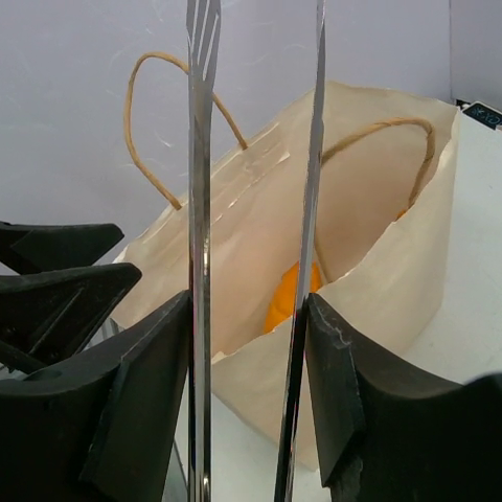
(1) How far across, left or right, is the bag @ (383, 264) from the jaws? No need to be exact.
Solution: 8 cm to the right
(2) What's the approach-axis offset to the bag from the fingertips? No need to be exact.
Solution: About 9 cm
